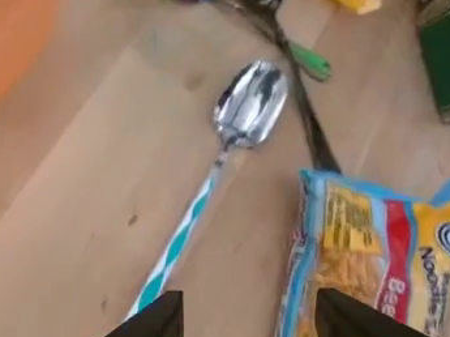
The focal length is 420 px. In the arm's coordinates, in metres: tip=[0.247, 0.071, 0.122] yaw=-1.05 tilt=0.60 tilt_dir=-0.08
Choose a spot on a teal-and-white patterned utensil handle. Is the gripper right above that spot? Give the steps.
Teal-and-white patterned utensil handle: at (157, 281)
Spot straight below the gripper: (142, 295)
Gap right in the picture ~ 0.008 m
Gap up in the picture ~ 0.007 m
Picture right, in the arm's axes = (cos(yaw), sin(yaw)) = (cos(-1.05), sin(-1.05)) = (0.498, -0.867)
Picture up, in the arm's axes = (-sin(yaw), cos(yaw)) = (0.867, 0.498)
Move = gap right * picture right + gap up * picture up = 0.008 * (0.498, -0.867) + 0.007 * (0.867, 0.498) = (0.010, -0.003) m
New position = tip + move = (0.247, 0.071) + (0.010, -0.003) = (0.257, 0.068) m
Length of the move = sqrt(0.010**2 + (-0.003)**2) = 0.010 m
Lined up (within 0.02 m)? 0.010 < 0.02, so yes
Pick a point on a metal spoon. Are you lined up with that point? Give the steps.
Metal spoon: at (252, 99)
Spot straight below the gripper: (142, 295)
Gap right in the picture ~ 0.061 m
Gap up in the picture ~ 0.115 m
Picture right, in the arm's axes = (cos(yaw), sin(yaw)) = (cos(-1.05), sin(-1.05)) = (0.498, -0.867)
Picture up, in the arm's axes = (-sin(yaw), cos(yaw)) = (0.867, 0.498)
Move = gap right * picture right + gap up * picture up = 0.061 * (0.498, -0.867) + 0.115 * (0.867, 0.498) = (0.130, 0.004) m
New position = tip + move = (0.247, 0.071) + (0.130, 0.004) = (0.377, 0.075) m
Length of the move = sqrt(0.130**2 + 0.004**2) = 0.130 m
Lined up (within 0.02 m)? 0.130 >= 0.02, so no
